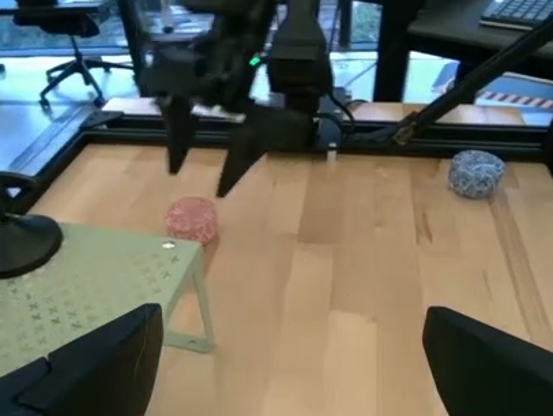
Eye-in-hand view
Lateral offset, tool tip to the pink ball at [190, 216]?
A. right: 0.085 metres
B. left: 0.085 metres
B
How far in front of the end effector tip, along its axis, is the pink ball at [190, 216]?
A. 1.429 metres
B. 0.771 metres
C. 0.416 metres
C
